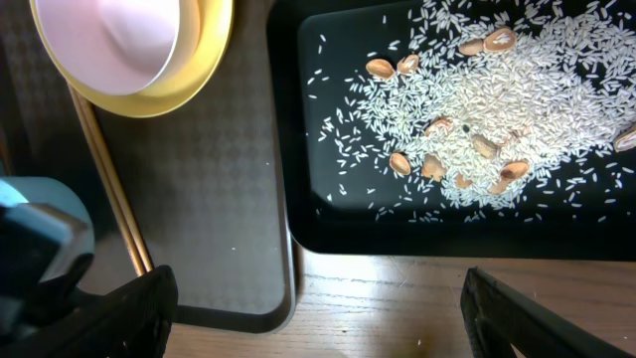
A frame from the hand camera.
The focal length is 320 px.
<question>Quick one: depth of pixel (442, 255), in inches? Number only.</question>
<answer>9.0</answer>
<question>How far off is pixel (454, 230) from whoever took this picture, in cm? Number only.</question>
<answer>25.4</answer>
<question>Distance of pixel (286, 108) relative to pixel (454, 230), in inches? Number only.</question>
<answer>6.4</answer>
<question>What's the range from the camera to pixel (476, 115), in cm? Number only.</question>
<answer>22.8</answer>
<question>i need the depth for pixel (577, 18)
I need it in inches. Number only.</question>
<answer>8.0</answer>
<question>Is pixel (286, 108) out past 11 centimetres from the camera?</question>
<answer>yep</answer>
